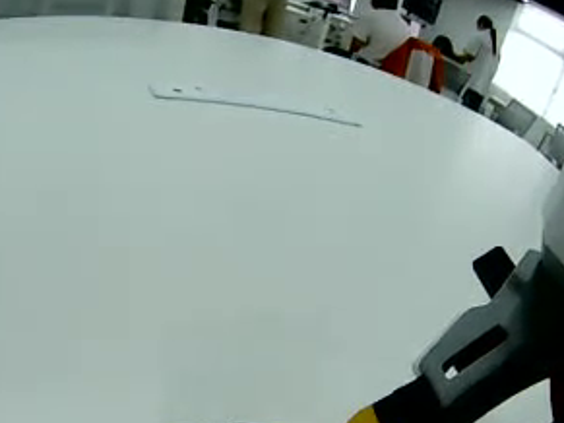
Compare the depth of pixel (353, 148) and pixel (68, 206); which is closer to the camera?
=> pixel (68, 206)
So how far away from us is pixel (390, 117) in this picture? A rough figure will do.
=> 62 centimeters
What's the depth of pixel (454, 28) in this frame? A rough figure will do.
=> 524 centimeters
Please tell me whether pixel (198, 307) or pixel (378, 171) is farther from the camera.
=> pixel (378, 171)
